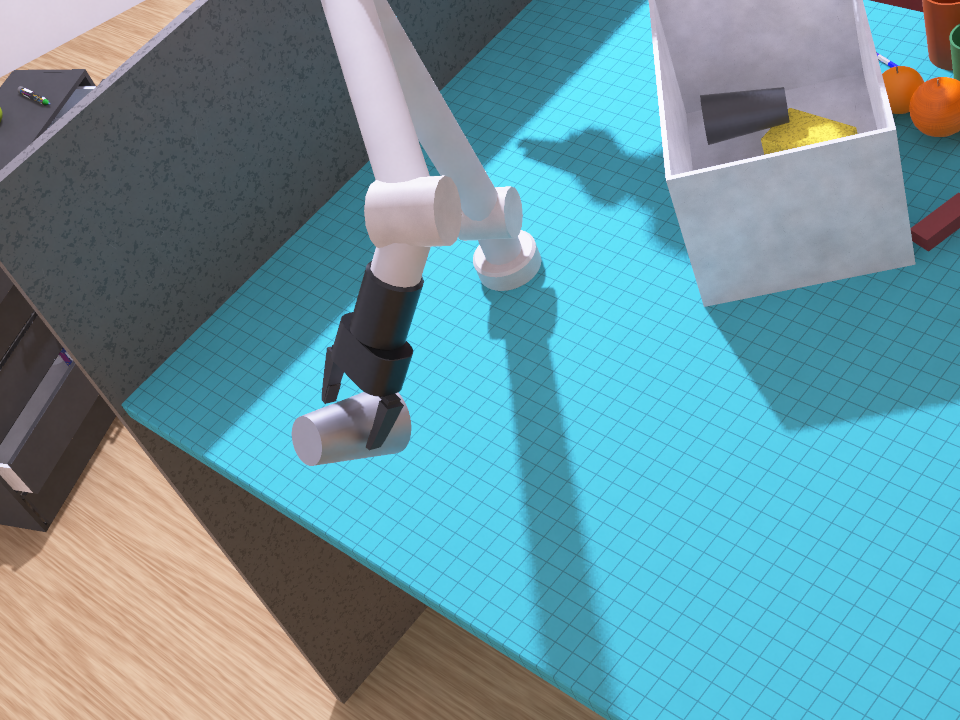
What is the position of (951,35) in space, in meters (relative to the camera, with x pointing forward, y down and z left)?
(1.944, -0.419, -0.609)

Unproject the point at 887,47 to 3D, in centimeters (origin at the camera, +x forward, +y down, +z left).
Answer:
(209.6, -43.5, -56.8)

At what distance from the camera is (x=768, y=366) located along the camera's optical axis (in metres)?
1.79

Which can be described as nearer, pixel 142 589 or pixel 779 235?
pixel 779 235

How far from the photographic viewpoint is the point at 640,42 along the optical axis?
2276 mm

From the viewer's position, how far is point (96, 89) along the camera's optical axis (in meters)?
1.92

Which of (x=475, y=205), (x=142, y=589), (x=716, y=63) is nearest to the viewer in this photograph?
(x=475, y=205)

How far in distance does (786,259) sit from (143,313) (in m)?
0.88

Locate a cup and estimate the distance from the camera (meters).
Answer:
(742, 112), 1.973 meters

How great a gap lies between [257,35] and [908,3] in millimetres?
1184

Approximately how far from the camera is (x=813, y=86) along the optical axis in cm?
208.7

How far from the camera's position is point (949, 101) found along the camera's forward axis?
189.8 cm

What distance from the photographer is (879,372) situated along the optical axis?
5.702 ft

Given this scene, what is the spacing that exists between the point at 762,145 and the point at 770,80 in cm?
13.4

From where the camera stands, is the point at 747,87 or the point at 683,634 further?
the point at 747,87

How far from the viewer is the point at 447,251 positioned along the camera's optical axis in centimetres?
210.4

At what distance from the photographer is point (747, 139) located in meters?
2.06

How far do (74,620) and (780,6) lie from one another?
6.223ft
